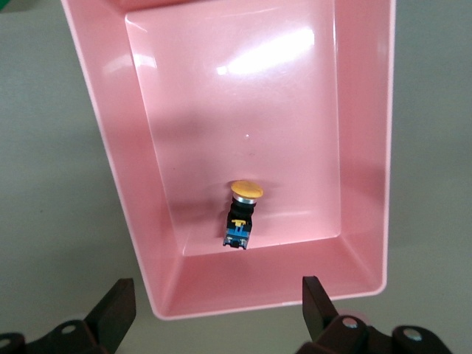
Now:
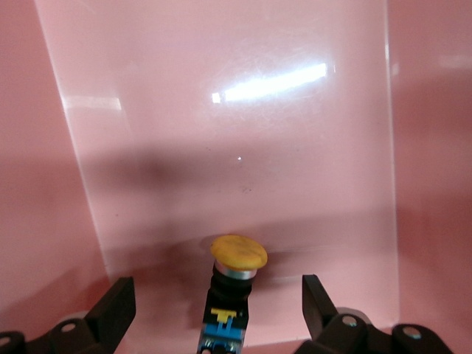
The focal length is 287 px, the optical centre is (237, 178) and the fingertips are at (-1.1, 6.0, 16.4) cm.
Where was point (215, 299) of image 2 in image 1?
[233, 216]
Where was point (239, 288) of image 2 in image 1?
[247, 208]
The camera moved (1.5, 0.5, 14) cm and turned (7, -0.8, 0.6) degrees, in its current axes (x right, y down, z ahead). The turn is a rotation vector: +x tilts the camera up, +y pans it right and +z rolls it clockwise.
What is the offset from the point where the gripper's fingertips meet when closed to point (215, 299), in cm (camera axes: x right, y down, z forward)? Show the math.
Same point in image 1: (233, 216)
Lens distortion: small
With the camera's turn undone = (233, 216) rotated by (-7, 0.8, -0.6) degrees = (238, 252)
Disparity in y = 252 - 299 = -47 px
Pixels from centre = 252 - 178 = 74 px
Depth = (focal length * move down - pixels from centre * move ahead) / disparity = (287 * 0.5 - 74 * 14) / (-47) = (143.5 - 1036) / (-47) = -892.5 / (-47) = 19.0 cm
Right of the camera ≈ -1.5 cm
Down from the camera ≈ 8.2 cm
From the fingertips = (right, down, depth) - fingertips = (-1.5, 8.2, 19.0) - (-1.1, 6.0, 16.4) = (-0.4, 2.2, 2.6) cm
If I closed now, would that point be between the fingertips? no
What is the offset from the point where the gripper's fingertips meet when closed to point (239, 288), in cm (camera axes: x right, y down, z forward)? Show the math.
Same point in image 1: (247, 208)
Lens distortion: small
With the camera's turn undone = (247, 208) rotated by (-7, 0.8, -0.6) degrees = (252, 244)
Disparity in y = 244 - 288 = -44 px
Pixels from centre = 244 - 178 = 66 px
Depth = (focal length * move down - pixels from centre * move ahead) / disparity = (287 * 0.5 - 66 * 14) / (-44) = (143.5 - 924) / (-44) = -780.5 / (-44) = 17.7 cm
Right of the camera = (x - centre x) * depth / focal length = (239 - 237) * 17.7 / 287 = 0.1 cm
Down from the camera = (y - centre y) * depth / focal length = (288 - 178) * 17.7 / 287 = 6.8 cm
From the fingertips = (right, down, depth) - fingertips = (0.1, 6.8, 17.7) - (-1.1, 6.0, 16.4) = (1.2, 0.8, 1.3) cm
If I closed now, would that point be between the fingertips? maybe
